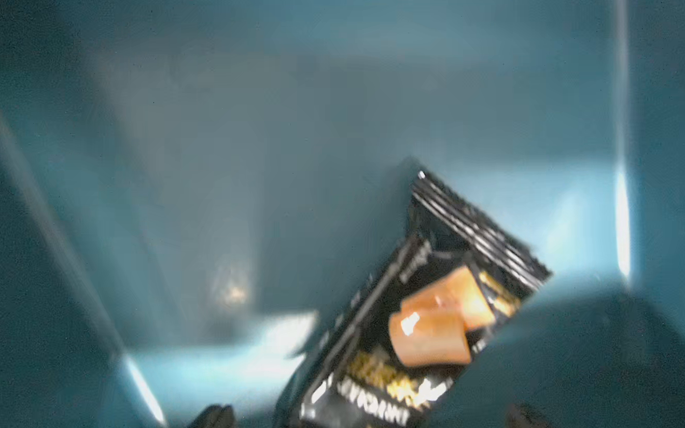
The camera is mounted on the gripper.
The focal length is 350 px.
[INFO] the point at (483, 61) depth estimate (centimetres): 10.5
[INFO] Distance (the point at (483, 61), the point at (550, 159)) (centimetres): 3.9
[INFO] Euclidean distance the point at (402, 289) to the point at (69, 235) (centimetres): 10.8
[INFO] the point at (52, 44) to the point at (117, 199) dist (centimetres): 4.3
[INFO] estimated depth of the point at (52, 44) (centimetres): 10.0
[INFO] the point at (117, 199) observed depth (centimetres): 11.2
